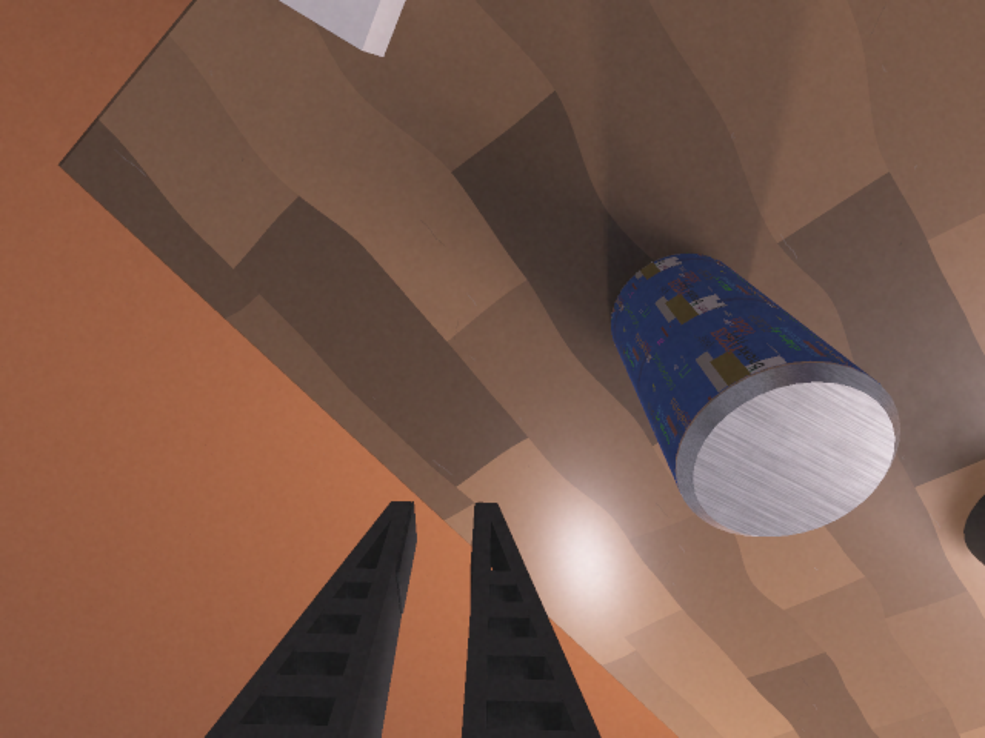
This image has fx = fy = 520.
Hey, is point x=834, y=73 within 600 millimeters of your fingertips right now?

Yes.

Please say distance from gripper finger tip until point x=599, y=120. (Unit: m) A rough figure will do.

From the fingertips, the distance to point x=599, y=120 comes to 0.19 meters.

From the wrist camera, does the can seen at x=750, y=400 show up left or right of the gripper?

For alignment with the can seen at x=750, y=400, the direction of travel is right.

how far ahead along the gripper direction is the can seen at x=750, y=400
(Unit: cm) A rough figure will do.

In the gripper's forward direction, the gap from the tips to the can seen at x=750, y=400 measures 4 centimeters.

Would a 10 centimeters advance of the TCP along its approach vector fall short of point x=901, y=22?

Yes.

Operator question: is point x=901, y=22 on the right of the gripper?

Yes.

